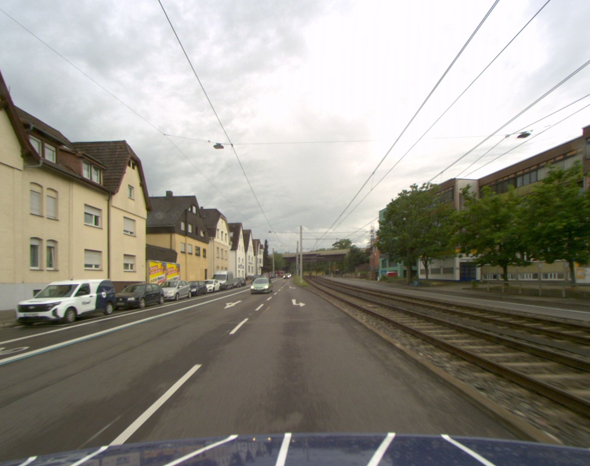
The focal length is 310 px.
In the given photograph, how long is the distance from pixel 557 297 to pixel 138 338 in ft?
84.7

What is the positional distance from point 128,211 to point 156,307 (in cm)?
1125

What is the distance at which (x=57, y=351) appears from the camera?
24.1 ft

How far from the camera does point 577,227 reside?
1947 cm

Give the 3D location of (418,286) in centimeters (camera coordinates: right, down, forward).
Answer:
(1756, 767, 4299)

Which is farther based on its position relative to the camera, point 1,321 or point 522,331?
point 1,321

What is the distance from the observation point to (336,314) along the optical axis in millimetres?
13918

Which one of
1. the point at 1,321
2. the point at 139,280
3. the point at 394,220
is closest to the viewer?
the point at 1,321

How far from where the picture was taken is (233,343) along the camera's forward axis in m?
7.61

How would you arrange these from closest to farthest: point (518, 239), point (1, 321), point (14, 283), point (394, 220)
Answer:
point (1, 321), point (14, 283), point (518, 239), point (394, 220)

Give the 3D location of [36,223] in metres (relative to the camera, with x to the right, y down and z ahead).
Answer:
(-14.91, -0.48, 17.64)

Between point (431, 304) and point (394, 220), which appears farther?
point (394, 220)

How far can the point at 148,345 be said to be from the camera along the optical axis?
763cm

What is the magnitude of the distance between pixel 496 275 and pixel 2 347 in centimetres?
5347

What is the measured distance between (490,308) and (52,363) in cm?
1945

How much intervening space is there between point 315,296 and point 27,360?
2160 centimetres

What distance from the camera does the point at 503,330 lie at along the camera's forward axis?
356 inches

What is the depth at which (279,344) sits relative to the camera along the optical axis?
732 cm

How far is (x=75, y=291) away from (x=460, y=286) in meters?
43.8

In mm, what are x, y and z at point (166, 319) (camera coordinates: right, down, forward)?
(-5518, 3717, 12612)

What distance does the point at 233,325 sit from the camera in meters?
10.5

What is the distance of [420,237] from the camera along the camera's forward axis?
142 ft

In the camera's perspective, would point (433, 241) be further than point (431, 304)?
Yes
